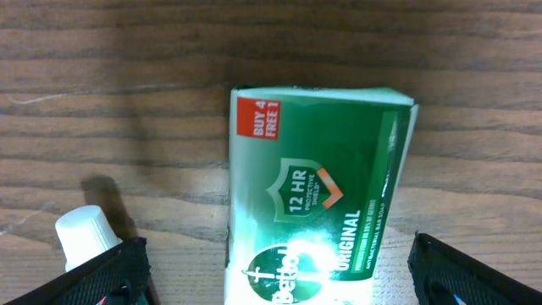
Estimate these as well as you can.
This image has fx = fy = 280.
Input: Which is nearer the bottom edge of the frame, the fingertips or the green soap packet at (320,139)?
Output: The fingertips.
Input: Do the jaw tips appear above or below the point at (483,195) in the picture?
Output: Below.
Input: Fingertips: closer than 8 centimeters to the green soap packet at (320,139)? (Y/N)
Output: Y.
